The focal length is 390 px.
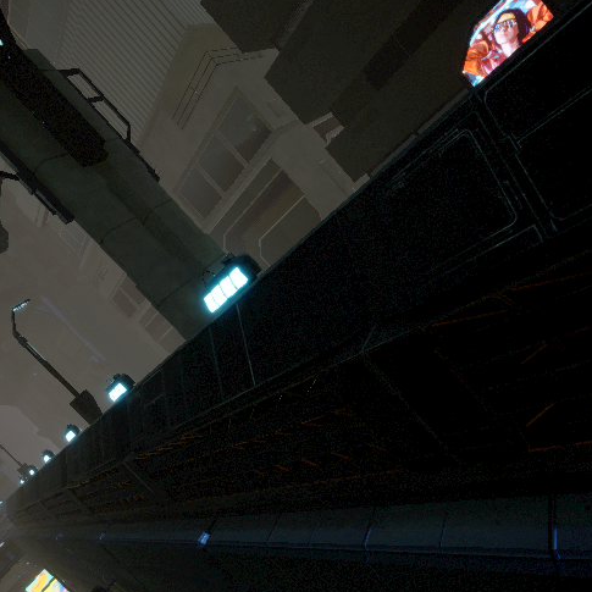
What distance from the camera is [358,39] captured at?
35.0 feet

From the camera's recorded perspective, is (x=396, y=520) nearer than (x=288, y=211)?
Yes

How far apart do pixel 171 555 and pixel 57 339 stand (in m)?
44.7

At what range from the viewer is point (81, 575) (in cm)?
1690

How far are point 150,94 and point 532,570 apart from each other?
77.9 ft

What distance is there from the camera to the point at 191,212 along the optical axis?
2368 cm

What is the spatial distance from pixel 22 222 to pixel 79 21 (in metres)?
26.8

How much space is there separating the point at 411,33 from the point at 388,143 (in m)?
3.07

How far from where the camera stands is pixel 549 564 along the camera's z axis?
2.24m

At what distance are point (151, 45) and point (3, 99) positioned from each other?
46.2ft

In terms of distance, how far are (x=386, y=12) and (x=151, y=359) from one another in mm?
38777

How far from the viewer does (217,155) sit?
20.7 m

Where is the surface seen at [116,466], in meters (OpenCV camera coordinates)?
(-3.32, 3.14, 7.26)

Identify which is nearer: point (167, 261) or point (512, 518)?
point (512, 518)

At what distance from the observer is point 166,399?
18.0ft

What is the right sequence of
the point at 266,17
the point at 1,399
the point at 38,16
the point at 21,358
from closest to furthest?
the point at 266,17, the point at 38,16, the point at 21,358, the point at 1,399

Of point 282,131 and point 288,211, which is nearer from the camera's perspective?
point 282,131

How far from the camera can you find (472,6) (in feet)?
30.0

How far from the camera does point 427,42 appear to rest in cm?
996

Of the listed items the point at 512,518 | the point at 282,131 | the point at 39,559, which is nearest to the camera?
the point at 512,518

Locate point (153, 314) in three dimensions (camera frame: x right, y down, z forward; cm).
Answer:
(-1189, 147, 3228)

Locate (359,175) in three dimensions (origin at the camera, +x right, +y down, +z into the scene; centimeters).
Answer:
(207, -400, 1277)

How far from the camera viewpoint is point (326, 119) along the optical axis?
71.2 ft
